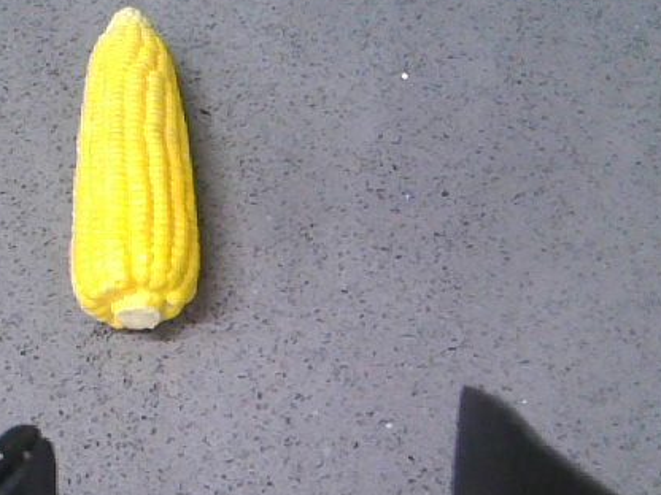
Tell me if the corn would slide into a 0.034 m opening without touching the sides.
no
